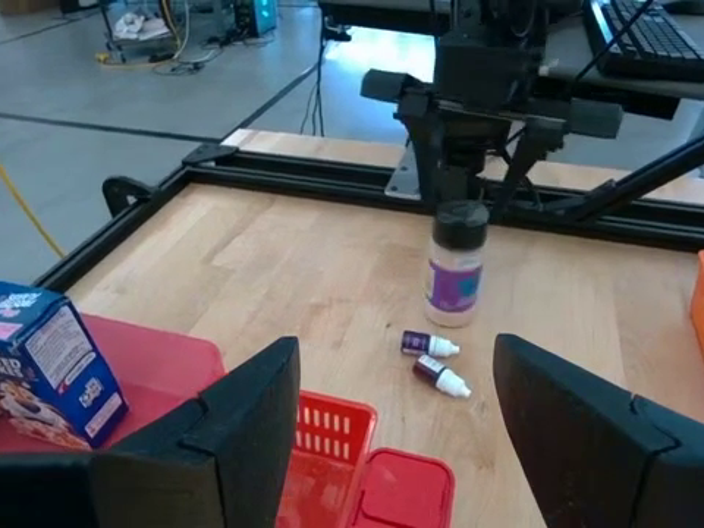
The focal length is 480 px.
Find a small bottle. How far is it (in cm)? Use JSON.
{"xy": [429, 368], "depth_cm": 38.0}
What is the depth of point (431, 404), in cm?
37.4
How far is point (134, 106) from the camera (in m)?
3.212
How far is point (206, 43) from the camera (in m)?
4.245
